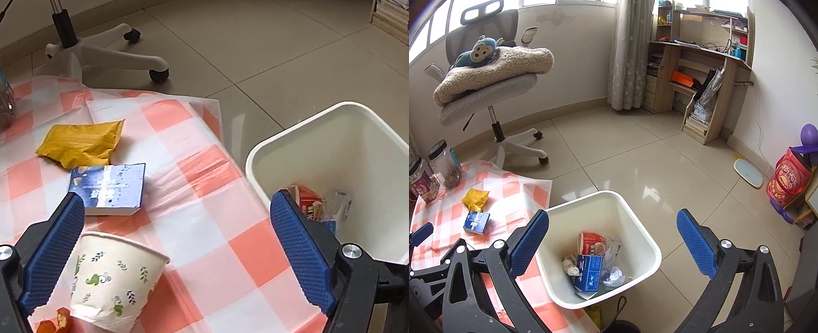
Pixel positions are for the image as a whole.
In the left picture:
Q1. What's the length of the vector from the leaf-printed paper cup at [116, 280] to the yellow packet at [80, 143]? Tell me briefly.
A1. About 0.192 meters apart.

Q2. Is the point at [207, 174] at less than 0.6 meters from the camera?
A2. yep

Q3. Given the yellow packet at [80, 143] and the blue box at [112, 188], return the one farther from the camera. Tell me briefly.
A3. The yellow packet is further.

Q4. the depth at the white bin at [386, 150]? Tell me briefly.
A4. That's 0.343 meters.

